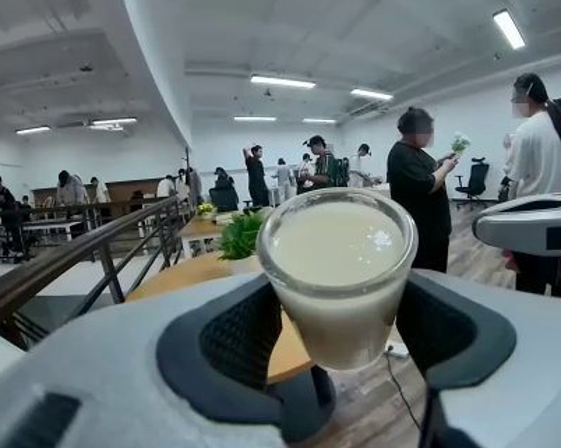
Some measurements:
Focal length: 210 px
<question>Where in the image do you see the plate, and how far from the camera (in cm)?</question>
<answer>Plate not visible.</answer>
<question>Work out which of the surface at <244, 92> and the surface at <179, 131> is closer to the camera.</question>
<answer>The surface at <179, 131>.</answer>
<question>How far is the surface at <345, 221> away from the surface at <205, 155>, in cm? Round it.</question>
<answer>675 centimetres.</answer>
